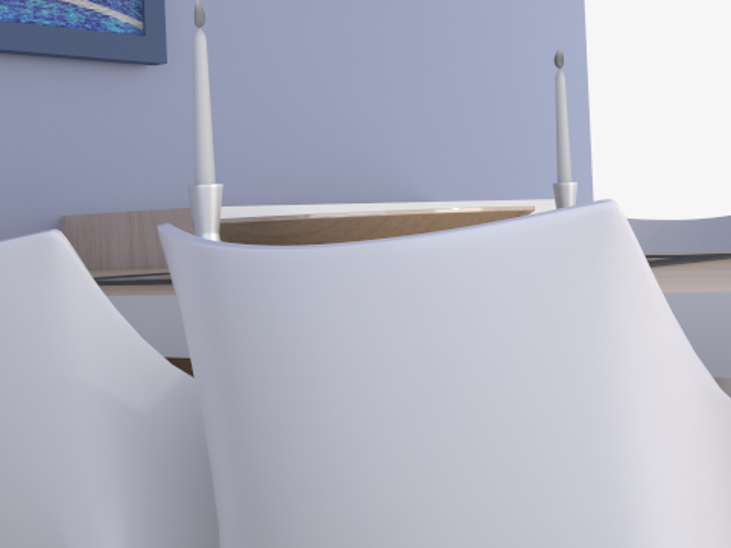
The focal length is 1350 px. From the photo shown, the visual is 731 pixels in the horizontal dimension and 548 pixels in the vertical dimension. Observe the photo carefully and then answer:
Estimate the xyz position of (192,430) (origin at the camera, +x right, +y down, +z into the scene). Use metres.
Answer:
(-0.16, 0.15, 1.31)

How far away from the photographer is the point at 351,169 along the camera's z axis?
381 cm

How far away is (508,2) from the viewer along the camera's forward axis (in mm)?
4358

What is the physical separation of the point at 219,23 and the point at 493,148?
1161 millimetres

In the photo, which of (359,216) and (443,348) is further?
(359,216)

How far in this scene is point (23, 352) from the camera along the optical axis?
1.24 metres

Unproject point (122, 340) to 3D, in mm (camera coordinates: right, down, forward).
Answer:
(-218, 59, 1254)

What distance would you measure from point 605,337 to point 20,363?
61cm

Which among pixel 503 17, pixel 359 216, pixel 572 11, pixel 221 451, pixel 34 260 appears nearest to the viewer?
pixel 221 451

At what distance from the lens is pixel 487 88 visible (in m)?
4.27

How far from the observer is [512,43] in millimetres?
4374

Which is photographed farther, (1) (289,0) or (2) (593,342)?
(1) (289,0)

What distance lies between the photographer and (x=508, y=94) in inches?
171

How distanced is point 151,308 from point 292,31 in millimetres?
2244

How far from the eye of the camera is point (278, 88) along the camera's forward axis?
3.61 metres

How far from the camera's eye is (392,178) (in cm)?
393

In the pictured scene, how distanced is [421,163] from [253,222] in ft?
7.50

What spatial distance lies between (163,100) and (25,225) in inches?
19.2

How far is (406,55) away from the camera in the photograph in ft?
13.1

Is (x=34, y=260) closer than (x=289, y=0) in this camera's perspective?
Yes

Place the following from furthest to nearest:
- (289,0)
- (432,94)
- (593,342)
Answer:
(432,94), (289,0), (593,342)

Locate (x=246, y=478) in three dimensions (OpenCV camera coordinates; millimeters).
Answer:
(-88, 154, 1040)

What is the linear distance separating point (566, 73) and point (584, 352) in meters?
3.87
